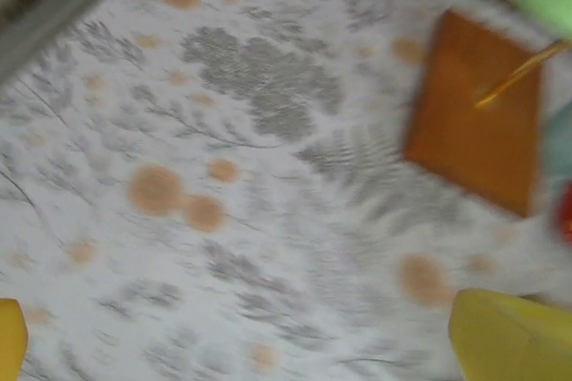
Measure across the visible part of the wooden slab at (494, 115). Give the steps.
True size ≈ 12.4 cm
Edge pixels: (418, 95), (539, 127)
Size in pixels = sqrt((539 - 418)^2 + (127 - 95)^2) = 125 px
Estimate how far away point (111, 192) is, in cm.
30.9
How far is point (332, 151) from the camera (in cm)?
36.5
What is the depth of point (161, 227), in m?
0.305
